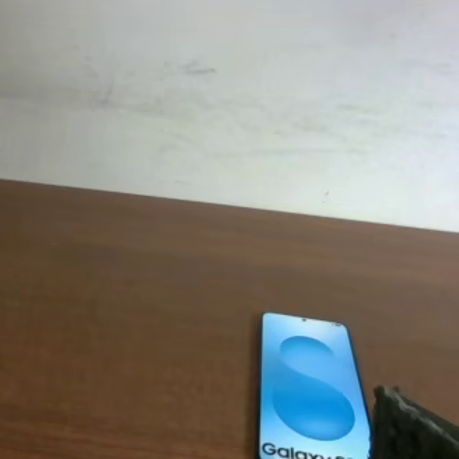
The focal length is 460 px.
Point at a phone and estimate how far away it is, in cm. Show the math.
Position in the image: (314, 413)
Opposite edges: (260, 401), (365, 405)
Apparent size = sqrt((365 - 260)**2 + (405 - 401)**2) = 105 px
Actual size ~ 7.5 cm
Distance from the camera = focal length * actual size / apparent size = 460 * 7.5 / 105 = 32.9 cm
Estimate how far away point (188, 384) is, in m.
0.34
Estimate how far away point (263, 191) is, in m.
0.61
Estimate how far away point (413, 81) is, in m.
0.52
